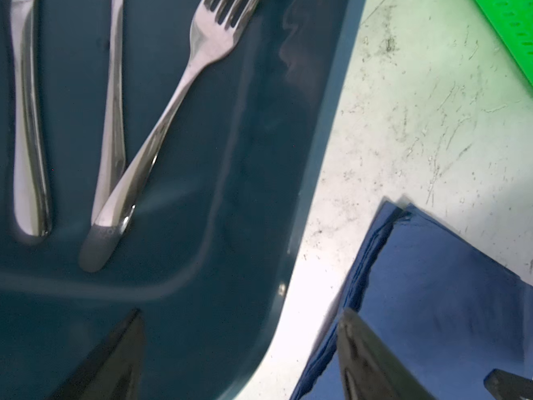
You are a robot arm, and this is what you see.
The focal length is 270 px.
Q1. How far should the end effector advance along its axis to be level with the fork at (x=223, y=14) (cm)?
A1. 9.1 centimetres.

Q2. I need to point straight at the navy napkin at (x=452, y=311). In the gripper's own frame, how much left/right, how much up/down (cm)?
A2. Right by 15.1 centimetres, then down by 8.6 centimetres.

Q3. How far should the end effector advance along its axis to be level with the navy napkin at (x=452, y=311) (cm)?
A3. 7.1 centimetres.

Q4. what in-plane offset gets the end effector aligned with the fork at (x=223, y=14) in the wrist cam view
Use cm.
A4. Left by 0.9 centimetres, then up by 9.1 centimetres.

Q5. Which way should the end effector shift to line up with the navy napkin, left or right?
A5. Right.

